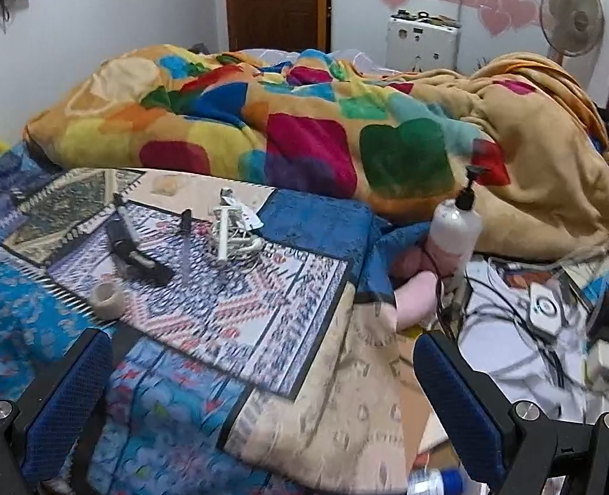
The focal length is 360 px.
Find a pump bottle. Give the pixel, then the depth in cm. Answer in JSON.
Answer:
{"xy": [455, 227], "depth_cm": 43.5}

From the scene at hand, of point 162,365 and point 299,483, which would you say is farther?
point 162,365

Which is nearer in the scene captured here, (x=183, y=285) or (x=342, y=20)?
(x=183, y=285)

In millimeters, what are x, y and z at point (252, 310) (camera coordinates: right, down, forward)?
(-49, 60, 337)

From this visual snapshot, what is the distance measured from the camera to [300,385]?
279mm

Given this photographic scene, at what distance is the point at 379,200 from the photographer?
51.1cm

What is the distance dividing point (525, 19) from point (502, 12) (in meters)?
0.15

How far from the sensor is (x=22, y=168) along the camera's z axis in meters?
0.62

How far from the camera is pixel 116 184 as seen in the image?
1.664ft

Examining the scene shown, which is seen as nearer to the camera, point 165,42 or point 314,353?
point 314,353

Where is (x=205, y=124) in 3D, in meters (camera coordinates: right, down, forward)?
(-0.169, -0.214, 0.584)

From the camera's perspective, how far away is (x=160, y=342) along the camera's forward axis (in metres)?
0.30

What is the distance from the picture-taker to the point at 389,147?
52.3 cm

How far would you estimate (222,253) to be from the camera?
1.131 ft

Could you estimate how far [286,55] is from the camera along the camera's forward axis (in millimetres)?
1160

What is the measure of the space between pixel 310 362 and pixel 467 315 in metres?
0.25

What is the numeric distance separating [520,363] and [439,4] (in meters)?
2.01

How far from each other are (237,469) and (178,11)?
259.4 cm
